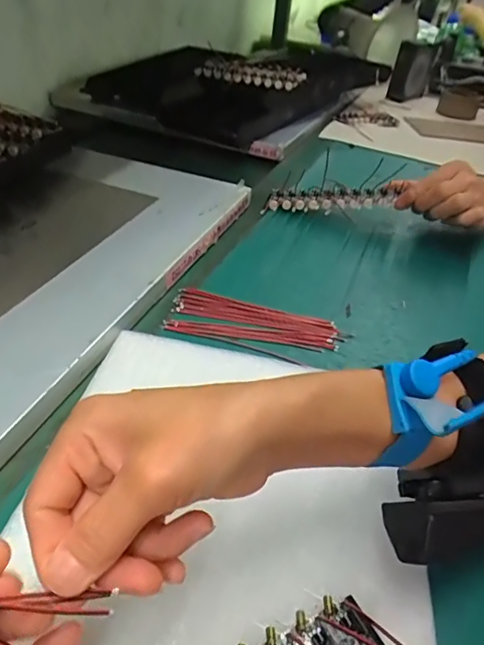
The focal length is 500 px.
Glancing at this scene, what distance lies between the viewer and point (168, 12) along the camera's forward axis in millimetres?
1131

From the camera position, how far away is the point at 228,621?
0.752 ft

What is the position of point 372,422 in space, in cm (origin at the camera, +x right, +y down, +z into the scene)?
(5.5, 4.2, 21.1)

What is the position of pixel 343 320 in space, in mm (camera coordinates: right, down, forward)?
(91, -1, 447)

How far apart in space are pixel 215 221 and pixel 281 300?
0.358 ft

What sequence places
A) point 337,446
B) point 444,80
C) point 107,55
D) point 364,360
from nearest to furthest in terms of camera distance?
point 337,446
point 364,360
point 107,55
point 444,80

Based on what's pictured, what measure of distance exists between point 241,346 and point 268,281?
0.469 feet

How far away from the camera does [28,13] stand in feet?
2.474

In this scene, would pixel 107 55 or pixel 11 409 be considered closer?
pixel 11 409

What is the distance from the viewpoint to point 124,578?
0.176 metres

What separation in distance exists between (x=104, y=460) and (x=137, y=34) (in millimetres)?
1113

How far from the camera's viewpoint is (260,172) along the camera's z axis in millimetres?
779

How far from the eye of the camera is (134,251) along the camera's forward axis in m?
0.462

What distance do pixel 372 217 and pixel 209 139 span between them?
30.4cm

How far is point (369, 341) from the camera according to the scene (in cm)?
42.3

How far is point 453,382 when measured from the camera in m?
0.229

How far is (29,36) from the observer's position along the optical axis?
0.778m

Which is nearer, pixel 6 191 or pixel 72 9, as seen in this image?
pixel 6 191

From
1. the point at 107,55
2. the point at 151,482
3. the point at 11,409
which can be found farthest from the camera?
the point at 107,55

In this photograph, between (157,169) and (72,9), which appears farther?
(72,9)

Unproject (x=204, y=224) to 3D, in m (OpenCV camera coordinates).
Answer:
(-0.040, -0.105, 0.537)

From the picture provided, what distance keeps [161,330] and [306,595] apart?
0.747 feet

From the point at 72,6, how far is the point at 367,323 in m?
0.778
